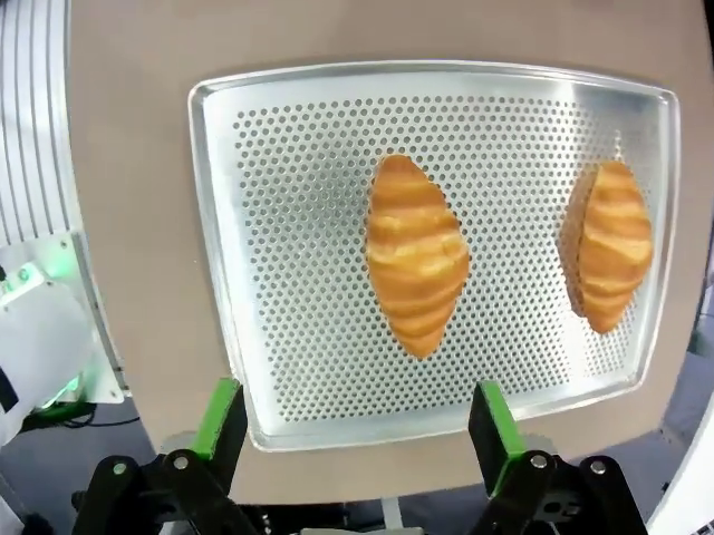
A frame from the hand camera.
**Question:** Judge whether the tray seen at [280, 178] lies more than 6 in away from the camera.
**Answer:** Yes

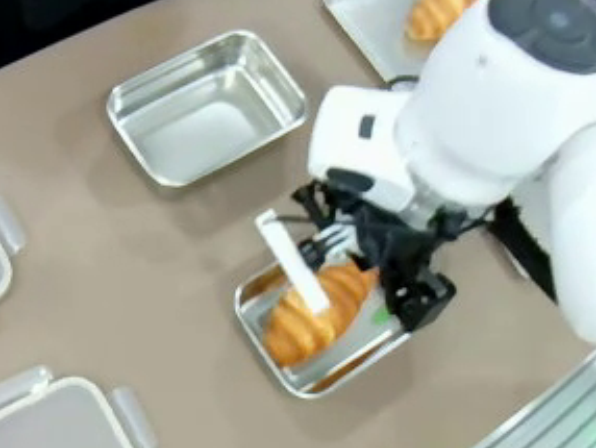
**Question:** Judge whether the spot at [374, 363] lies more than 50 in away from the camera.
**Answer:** No

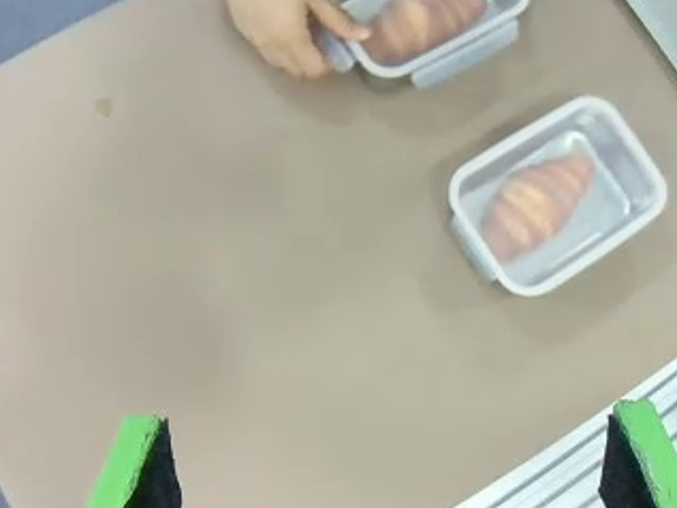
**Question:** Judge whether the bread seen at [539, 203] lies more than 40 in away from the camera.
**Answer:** No

